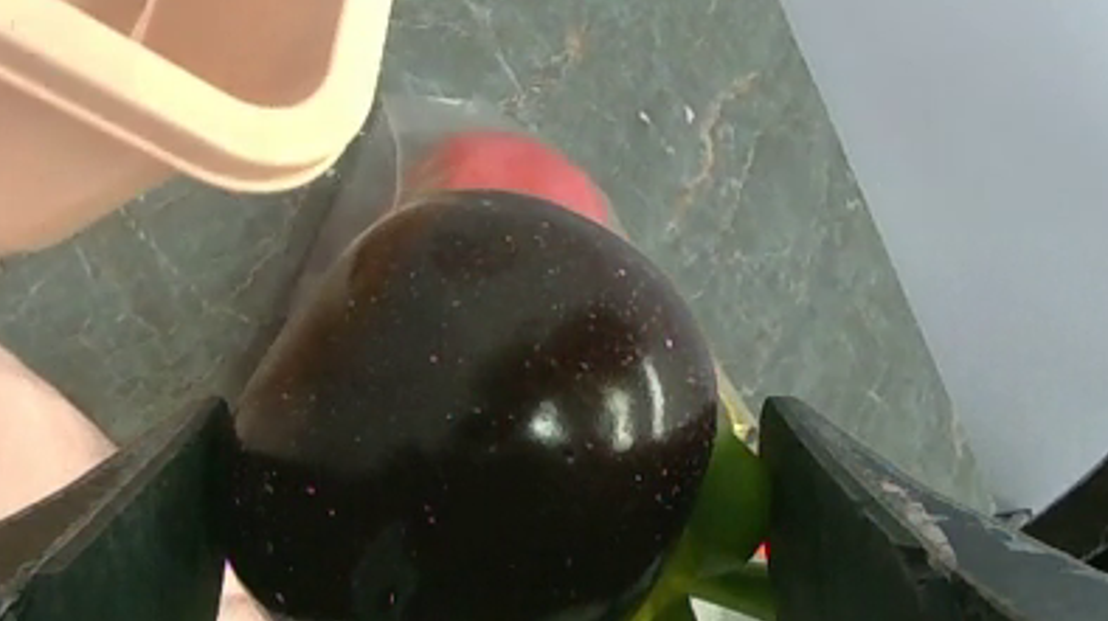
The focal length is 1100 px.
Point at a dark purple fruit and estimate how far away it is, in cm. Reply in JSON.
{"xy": [468, 476], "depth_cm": 11.0}
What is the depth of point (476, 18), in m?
0.50
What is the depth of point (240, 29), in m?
0.26
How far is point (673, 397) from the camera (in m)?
0.12
